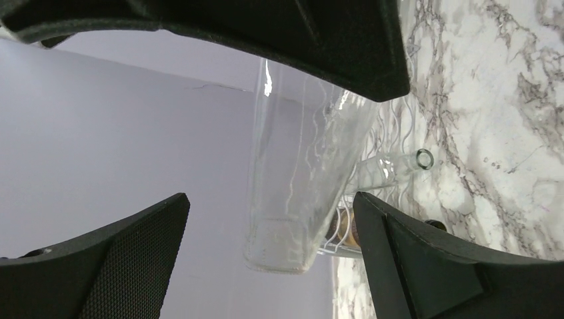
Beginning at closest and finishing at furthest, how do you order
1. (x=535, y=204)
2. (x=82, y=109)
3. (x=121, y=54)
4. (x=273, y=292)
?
(x=535, y=204), (x=273, y=292), (x=82, y=109), (x=121, y=54)

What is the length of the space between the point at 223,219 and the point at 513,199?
1.854ft

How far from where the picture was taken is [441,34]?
1.507 ft

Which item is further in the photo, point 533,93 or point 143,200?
point 143,200

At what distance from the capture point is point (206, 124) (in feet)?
2.621

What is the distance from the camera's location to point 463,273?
62mm

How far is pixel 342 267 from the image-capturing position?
0.645m

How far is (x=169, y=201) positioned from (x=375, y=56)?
103mm

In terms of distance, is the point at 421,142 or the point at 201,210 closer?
the point at 421,142

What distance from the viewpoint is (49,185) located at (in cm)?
62.6

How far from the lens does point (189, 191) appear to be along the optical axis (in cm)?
70.5

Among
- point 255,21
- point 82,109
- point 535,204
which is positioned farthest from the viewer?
point 82,109

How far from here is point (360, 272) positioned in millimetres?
569

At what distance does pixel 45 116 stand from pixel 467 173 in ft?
2.874

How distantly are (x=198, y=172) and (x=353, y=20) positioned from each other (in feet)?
2.269

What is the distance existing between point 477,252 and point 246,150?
2.425ft

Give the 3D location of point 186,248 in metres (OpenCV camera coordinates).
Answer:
(-0.215, 0.201, 0.646)

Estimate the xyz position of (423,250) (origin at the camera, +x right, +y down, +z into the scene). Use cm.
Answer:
(3.9, 2.5, 7.9)

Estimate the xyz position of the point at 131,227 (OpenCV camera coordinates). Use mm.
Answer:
(-50, 23, 96)

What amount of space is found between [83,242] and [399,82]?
113mm

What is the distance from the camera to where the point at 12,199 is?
1.960 feet

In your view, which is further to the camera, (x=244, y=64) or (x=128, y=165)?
(x=244, y=64)

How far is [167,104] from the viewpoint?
794 millimetres
